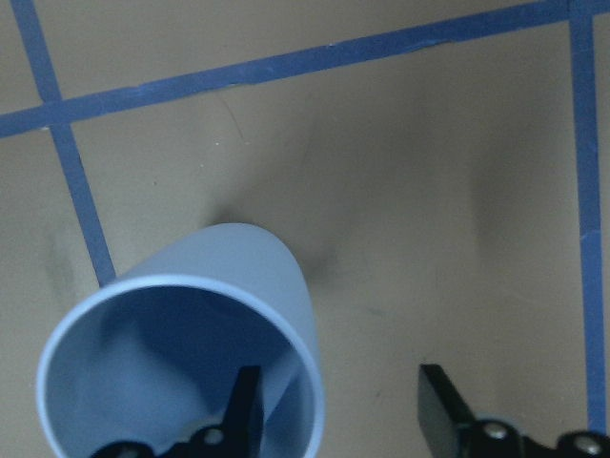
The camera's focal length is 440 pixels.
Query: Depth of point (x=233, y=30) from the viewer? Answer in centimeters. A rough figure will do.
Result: 19 centimetres
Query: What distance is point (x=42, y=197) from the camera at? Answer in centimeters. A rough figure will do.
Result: 21 centimetres
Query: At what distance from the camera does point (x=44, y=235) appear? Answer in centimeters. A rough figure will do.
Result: 22 centimetres
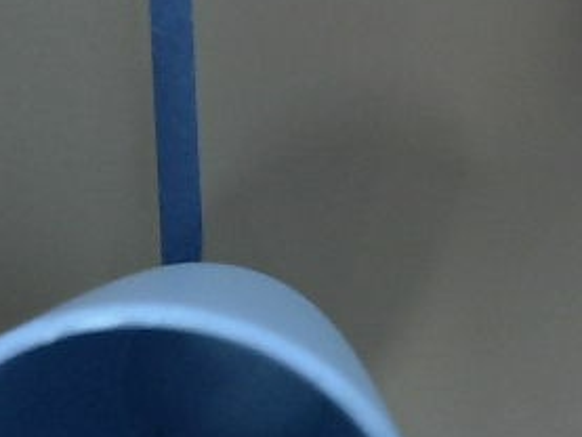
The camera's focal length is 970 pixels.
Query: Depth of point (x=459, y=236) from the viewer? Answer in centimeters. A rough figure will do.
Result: 24 centimetres
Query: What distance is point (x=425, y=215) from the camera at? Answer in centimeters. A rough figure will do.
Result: 23 centimetres
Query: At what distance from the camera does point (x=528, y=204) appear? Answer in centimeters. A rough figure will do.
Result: 24 centimetres
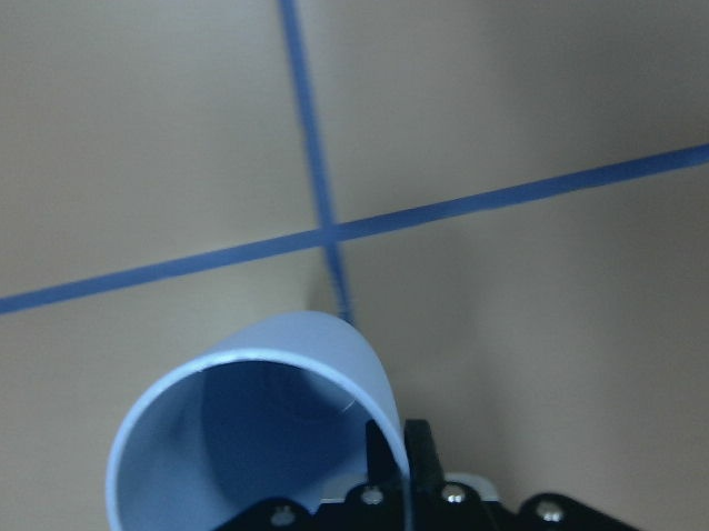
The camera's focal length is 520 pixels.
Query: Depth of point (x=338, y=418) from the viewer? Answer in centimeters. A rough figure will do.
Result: 24 centimetres
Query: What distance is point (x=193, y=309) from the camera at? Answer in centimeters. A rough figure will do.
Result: 30 centimetres
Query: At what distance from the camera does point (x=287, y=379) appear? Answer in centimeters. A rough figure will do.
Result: 24 centimetres
